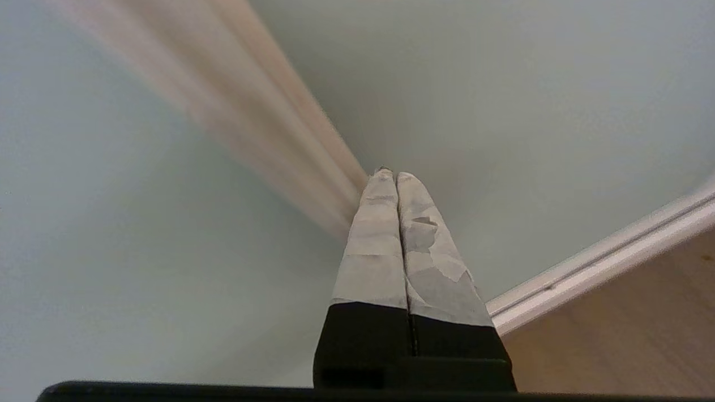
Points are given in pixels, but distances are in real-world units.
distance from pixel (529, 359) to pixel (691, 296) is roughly 33 centimetres
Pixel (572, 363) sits 70 centimetres from the camera.
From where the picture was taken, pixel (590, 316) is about 72 centimetres away.
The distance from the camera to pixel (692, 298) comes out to 68 centimetres.
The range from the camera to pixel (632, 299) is 71 centimetres.
